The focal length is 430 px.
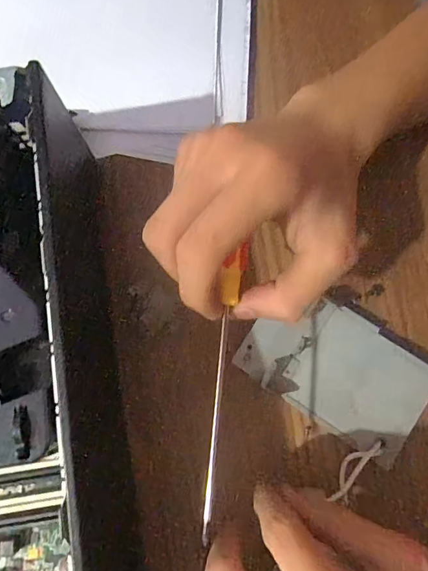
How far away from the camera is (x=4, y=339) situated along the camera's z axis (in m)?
0.197

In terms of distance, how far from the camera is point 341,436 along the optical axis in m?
0.261

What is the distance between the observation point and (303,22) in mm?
485

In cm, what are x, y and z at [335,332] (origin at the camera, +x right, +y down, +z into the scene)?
(7.4, 2.8, 26.5)

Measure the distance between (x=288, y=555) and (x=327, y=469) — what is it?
0.288 feet

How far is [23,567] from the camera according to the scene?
0.781 feet

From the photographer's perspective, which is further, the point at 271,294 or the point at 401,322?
the point at 401,322

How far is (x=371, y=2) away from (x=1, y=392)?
52.2 cm

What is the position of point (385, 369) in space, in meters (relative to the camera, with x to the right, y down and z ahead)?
(0.102, 0.050, 0.259)

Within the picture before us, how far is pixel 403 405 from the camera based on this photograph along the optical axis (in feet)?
0.850

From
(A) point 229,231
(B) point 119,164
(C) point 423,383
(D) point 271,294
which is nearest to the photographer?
(A) point 229,231

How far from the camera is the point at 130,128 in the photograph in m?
0.294

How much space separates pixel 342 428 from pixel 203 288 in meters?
0.146

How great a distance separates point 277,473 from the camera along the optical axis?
0.261 metres

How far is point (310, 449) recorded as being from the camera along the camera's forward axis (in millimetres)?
263

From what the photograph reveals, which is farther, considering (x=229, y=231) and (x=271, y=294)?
(x=271, y=294)

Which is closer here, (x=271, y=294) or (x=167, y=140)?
(x=271, y=294)

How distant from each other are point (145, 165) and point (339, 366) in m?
0.183

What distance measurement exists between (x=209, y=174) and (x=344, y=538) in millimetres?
170

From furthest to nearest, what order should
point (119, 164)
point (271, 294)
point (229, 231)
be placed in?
point (119, 164) > point (271, 294) > point (229, 231)

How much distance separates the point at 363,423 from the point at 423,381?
43mm

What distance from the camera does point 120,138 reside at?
0.293 m

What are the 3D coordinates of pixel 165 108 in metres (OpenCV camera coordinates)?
(-0.034, -0.122, 0.292)
